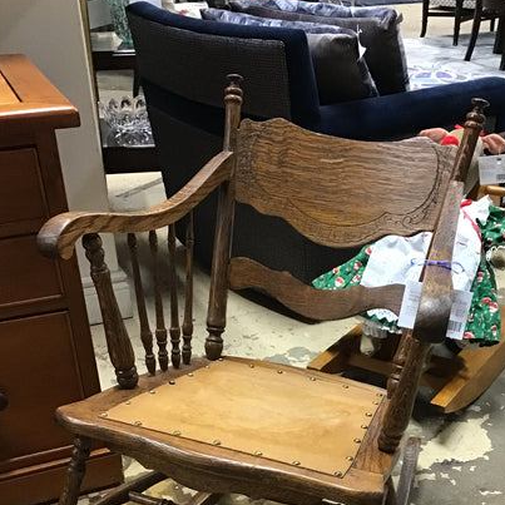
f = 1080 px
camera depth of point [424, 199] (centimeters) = 207.6
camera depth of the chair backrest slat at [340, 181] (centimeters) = 214.3
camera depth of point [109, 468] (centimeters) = 248.7
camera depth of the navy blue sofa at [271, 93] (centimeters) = 276.8
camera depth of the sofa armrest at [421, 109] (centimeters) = 311.8
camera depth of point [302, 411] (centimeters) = 204.5
